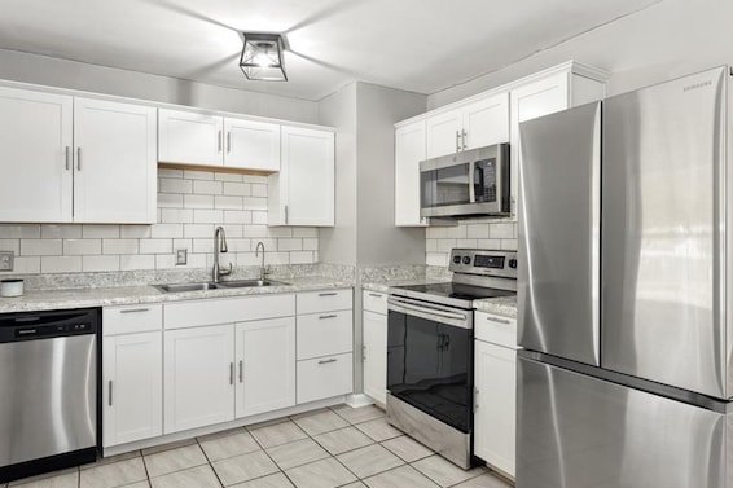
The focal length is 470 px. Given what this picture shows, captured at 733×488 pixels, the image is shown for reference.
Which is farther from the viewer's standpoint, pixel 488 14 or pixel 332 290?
pixel 332 290

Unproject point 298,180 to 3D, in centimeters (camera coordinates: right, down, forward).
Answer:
(-54, -50, 372)

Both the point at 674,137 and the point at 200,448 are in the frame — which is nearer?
the point at 674,137

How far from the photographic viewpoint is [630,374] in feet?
5.66

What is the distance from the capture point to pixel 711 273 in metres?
1.51

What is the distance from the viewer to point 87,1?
2428 millimetres

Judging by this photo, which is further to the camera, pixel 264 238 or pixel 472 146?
pixel 264 238

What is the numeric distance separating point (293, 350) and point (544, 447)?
73.4 inches

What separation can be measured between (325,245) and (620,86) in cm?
244

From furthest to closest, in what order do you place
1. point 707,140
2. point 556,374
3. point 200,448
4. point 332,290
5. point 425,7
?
point 332,290 > point 200,448 > point 425,7 > point 556,374 > point 707,140

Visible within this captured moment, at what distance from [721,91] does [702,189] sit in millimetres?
313

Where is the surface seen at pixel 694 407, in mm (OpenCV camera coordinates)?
(1095, 545, 1555)

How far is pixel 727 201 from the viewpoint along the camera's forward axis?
1.48 m

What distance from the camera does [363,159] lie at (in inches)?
144

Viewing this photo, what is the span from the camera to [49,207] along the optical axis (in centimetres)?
286

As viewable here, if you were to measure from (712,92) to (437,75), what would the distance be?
2215 millimetres

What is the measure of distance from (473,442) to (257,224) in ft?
7.64

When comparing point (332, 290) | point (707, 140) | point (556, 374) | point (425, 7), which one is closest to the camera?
point (707, 140)

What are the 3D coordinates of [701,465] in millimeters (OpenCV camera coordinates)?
(1102, 729, 1534)

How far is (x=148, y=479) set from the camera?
2.55 meters

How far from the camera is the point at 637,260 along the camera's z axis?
67.2 inches

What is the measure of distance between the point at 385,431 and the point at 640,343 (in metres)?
1.92

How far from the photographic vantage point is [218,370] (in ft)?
10.2
